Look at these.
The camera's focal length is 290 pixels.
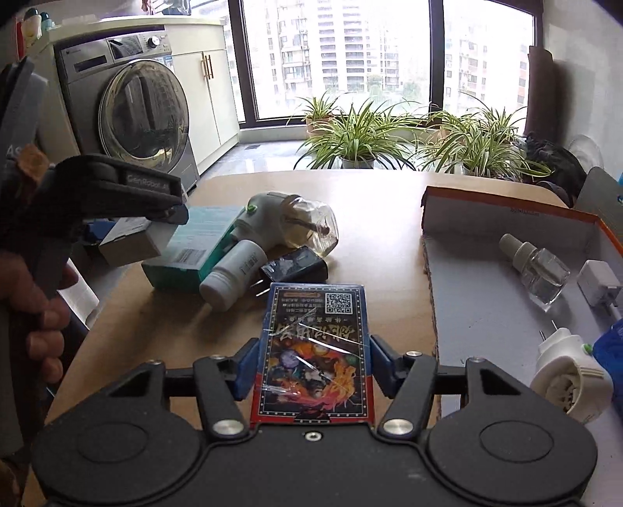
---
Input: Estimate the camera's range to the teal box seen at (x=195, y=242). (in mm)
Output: 245 millimeters
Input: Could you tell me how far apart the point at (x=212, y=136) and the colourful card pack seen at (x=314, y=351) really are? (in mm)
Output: 1614 millimeters
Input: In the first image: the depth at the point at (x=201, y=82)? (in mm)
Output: 1191 millimeters
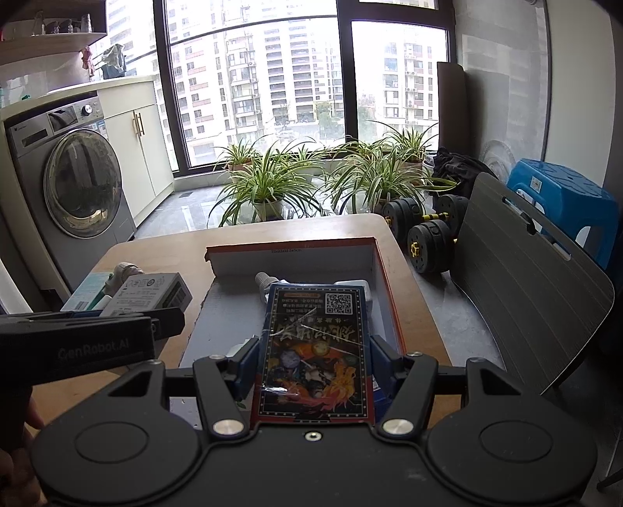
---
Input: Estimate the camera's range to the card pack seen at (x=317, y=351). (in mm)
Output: 130 millimeters
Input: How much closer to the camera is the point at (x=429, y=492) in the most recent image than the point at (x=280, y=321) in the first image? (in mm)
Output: 94 millimeters
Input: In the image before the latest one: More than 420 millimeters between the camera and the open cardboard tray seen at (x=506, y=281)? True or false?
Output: false
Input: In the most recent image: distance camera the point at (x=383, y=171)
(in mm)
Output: 1178 millimeters
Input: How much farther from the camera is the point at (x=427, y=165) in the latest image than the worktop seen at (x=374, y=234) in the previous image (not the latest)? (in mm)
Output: 1121 millimeters
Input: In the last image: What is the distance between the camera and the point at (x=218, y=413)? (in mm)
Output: 62 millimeters
